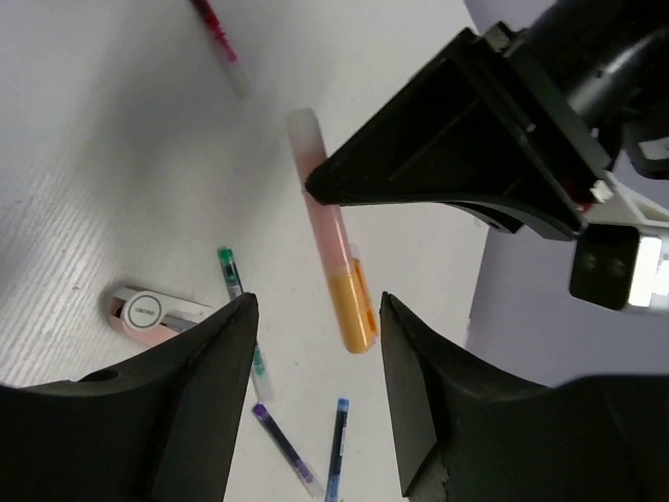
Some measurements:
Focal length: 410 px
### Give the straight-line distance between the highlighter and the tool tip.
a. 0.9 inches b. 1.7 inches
b

